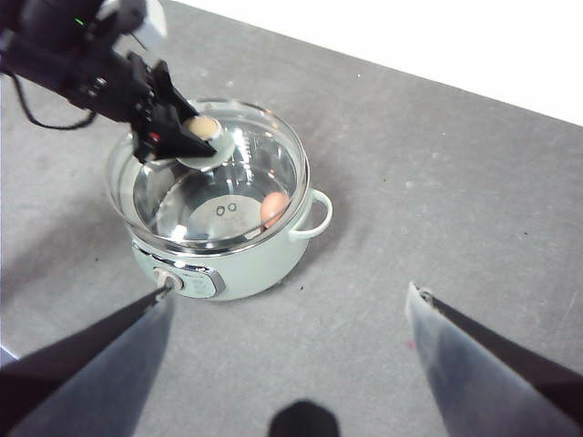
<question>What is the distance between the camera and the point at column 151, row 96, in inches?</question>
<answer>16.6</answer>
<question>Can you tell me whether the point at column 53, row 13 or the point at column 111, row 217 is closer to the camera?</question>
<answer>point at column 53, row 13</answer>
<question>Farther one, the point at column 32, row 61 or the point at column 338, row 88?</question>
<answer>point at column 338, row 88</answer>
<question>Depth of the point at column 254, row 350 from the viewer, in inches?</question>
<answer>20.4</answer>
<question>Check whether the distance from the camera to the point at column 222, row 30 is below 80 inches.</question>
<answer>yes</answer>
